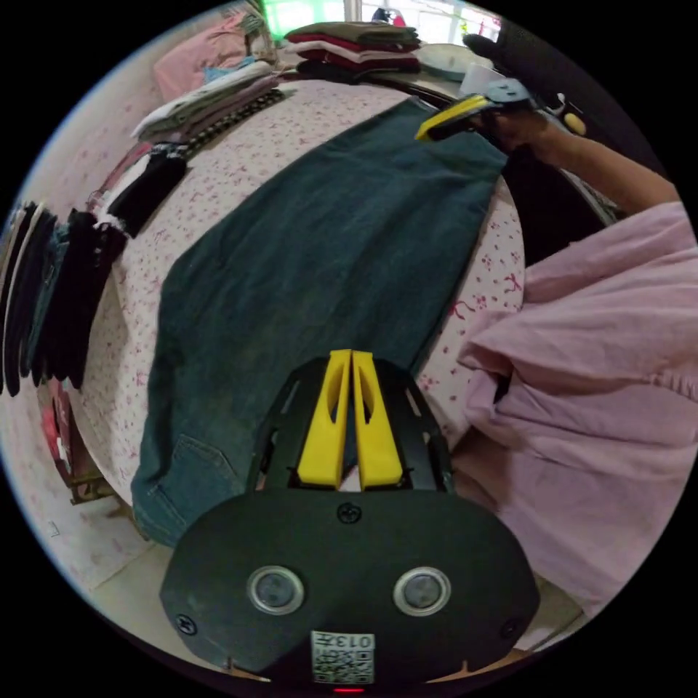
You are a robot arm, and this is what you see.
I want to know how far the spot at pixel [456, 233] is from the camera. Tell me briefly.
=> Relative to the camera, the spot at pixel [456, 233] sits at a depth of 17.5 cm.
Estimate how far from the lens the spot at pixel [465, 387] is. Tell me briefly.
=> The estimated depth of the spot at pixel [465, 387] from the camera is 18.4 cm.
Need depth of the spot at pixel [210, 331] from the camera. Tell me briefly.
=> From where the picture was taken, the spot at pixel [210, 331] is about 18.5 cm away.
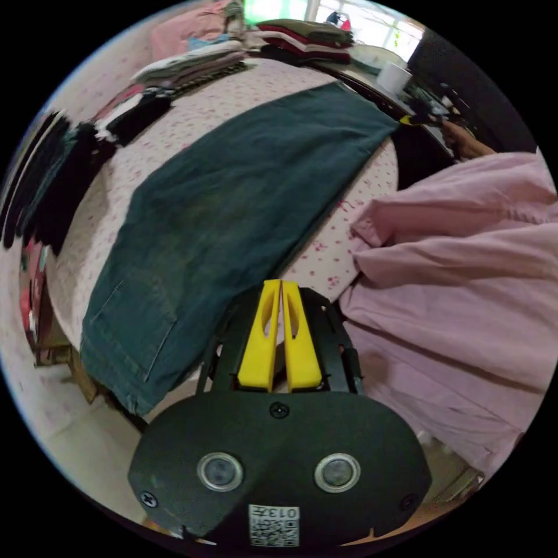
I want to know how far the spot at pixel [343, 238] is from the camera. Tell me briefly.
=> Relative to the camera, the spot at pixel [343, 238] sits at a depth of 22.3 cm.
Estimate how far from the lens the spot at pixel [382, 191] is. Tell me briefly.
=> The estimated depth of the spot at pixel [382, 191] from the camera is 23.5 cm.
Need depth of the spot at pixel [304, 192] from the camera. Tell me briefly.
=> From where the picture was taken, the spot at pixel [304, 192] is about 20.7 cm away.
